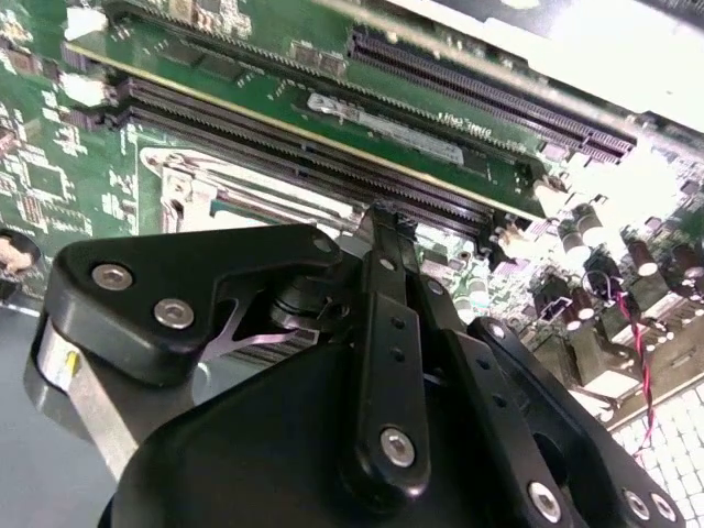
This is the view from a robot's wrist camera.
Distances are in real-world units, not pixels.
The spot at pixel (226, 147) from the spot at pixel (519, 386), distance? 12.1 centimetres.
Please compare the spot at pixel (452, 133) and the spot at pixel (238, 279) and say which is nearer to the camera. The spot at pixel (238, 279).
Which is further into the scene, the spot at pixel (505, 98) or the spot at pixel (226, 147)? The spot at pixel (226, 147).
